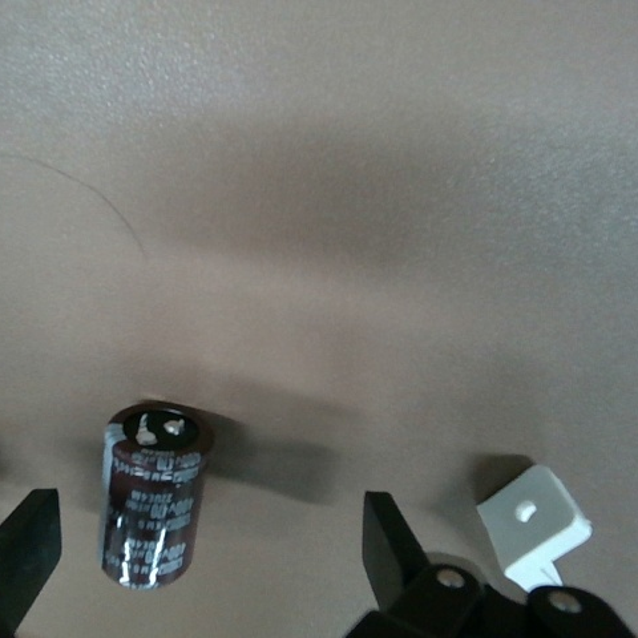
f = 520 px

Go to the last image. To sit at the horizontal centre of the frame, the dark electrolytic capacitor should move right.
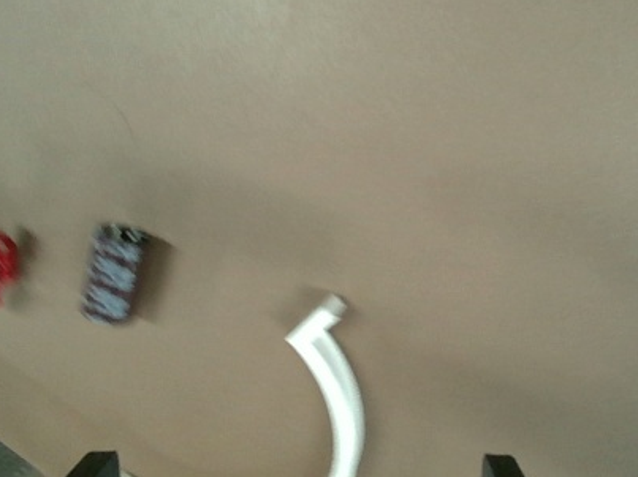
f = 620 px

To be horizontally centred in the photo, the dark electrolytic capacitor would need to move right.
